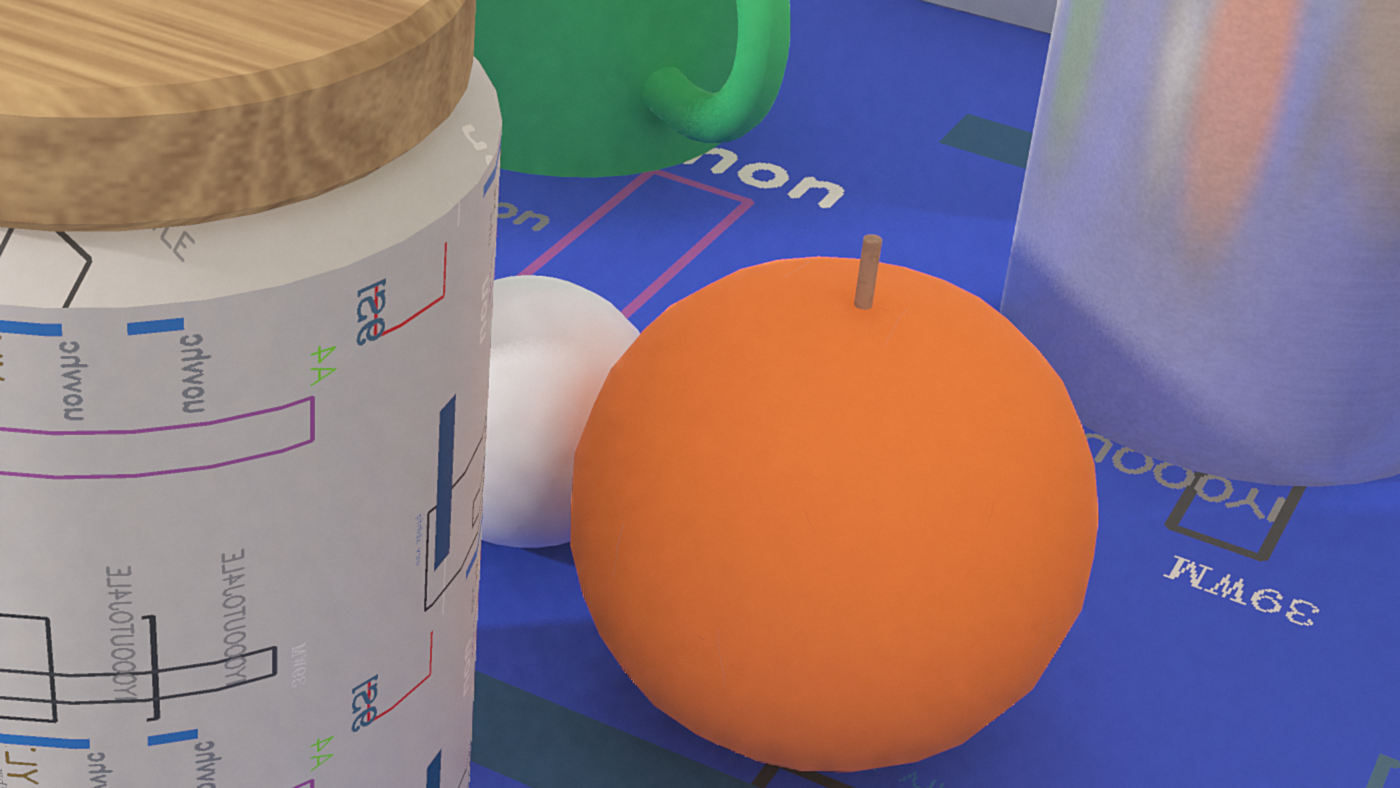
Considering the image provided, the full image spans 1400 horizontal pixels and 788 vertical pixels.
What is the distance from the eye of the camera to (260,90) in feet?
0.718

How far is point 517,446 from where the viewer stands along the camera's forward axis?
0.352 metres

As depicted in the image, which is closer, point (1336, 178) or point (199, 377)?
point (199, 377)

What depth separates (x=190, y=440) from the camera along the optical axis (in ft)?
0.758

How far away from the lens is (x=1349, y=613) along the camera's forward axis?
1.260 ft

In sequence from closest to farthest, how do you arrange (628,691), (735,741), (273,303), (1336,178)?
(273,303)
(735,741)
(628,691)
(1336,178)

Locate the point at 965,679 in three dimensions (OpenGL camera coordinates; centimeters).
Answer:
(3.5, -3.7, -30.9)

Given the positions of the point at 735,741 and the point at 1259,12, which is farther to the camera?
the point at 1259,12

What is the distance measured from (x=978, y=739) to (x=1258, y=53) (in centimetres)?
11.7

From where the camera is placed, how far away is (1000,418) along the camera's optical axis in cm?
30.9

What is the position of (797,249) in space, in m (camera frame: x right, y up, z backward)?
(0.019, 0.029, -0.468)

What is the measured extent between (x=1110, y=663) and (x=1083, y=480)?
0.058 metres

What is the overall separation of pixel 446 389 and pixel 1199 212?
0.178m

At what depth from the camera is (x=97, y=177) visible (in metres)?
0.216

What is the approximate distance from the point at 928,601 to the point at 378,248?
10.0cm

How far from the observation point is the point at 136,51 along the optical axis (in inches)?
8.68

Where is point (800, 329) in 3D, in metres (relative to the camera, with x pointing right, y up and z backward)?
(0.013, 0.009, -0.312)

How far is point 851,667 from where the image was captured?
30.4cm

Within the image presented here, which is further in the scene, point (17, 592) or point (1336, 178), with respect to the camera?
point (1336, 178)

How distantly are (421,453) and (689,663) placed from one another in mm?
70

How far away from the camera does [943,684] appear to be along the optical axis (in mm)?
308

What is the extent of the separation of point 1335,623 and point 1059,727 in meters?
0.058

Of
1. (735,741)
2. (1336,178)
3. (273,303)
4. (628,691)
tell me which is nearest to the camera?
(273,303)
